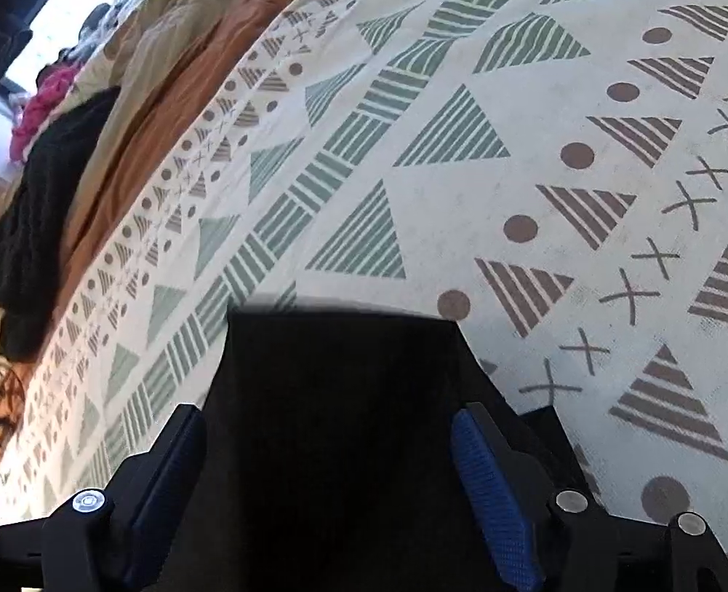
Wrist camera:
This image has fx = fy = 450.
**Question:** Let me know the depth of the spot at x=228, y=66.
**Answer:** 54.8 cm

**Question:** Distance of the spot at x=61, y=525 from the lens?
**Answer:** 6.3 cm

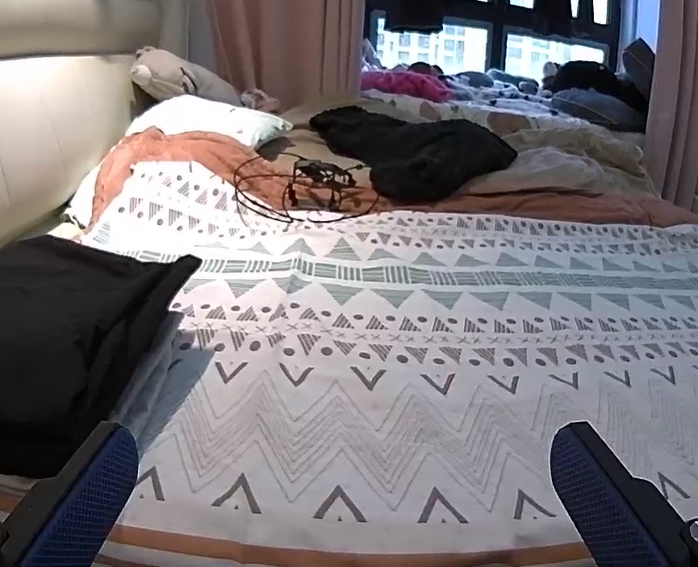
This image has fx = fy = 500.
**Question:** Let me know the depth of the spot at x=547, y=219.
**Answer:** 121.1 cm

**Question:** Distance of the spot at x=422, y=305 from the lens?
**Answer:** 74.6 cm

